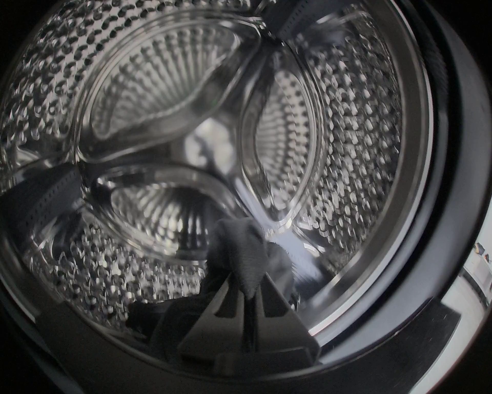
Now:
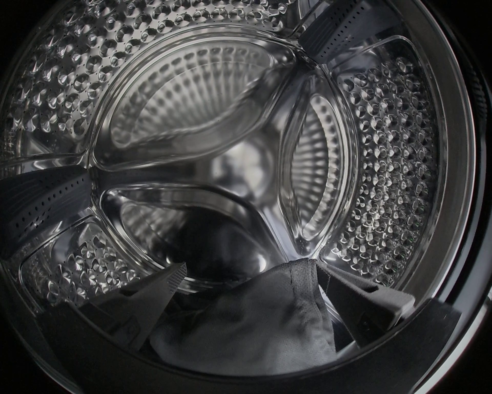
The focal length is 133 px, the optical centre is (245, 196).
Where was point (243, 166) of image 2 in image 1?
[214, 143]
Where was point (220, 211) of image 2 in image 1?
[197, 187]
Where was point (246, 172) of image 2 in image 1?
[217, 149]
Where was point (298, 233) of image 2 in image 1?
[270, 203]
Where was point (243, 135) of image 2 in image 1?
[210, 114]
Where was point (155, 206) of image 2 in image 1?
[139, 188]
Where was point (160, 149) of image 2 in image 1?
[137, 135]
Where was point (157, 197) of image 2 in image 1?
[140, 180]
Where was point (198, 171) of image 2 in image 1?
[174, 152]
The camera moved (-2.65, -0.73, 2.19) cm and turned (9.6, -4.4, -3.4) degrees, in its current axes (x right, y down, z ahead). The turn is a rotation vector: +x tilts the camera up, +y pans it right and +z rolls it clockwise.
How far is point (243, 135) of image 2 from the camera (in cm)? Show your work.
Same point in image 1: (210, 114)
Lens distortion: too large to triangulate
Depth: about 17.7 cm
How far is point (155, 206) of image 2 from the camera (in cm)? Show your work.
Same point in image 1: (139, 188)
Lens distortion: too large to triangulate
Depth: about 19.2 cm
